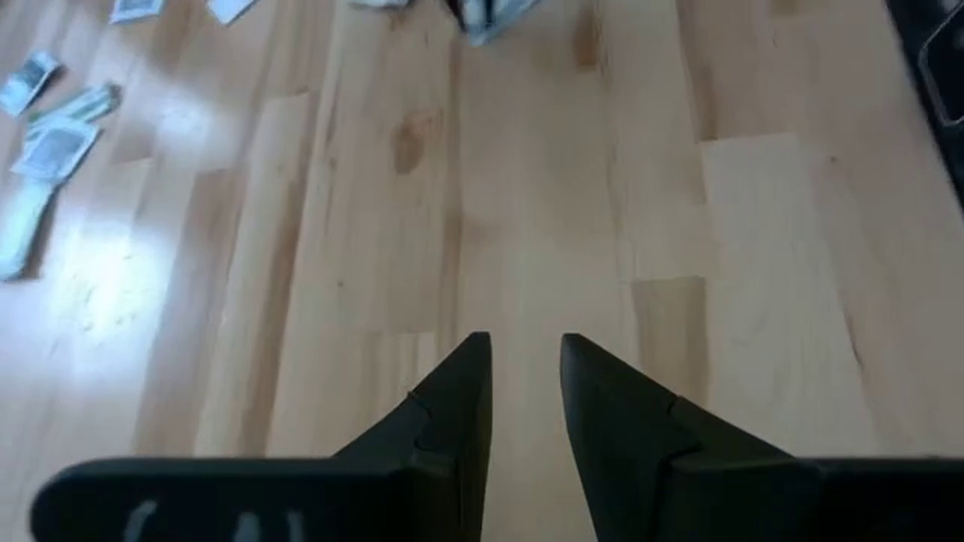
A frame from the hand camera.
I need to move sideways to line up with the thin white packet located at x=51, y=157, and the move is 0.341 metres left.
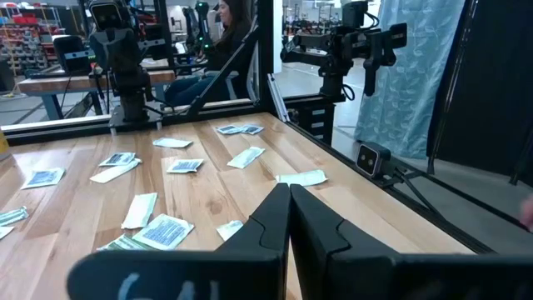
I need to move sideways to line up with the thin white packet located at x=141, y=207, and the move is 0.196 metres left.
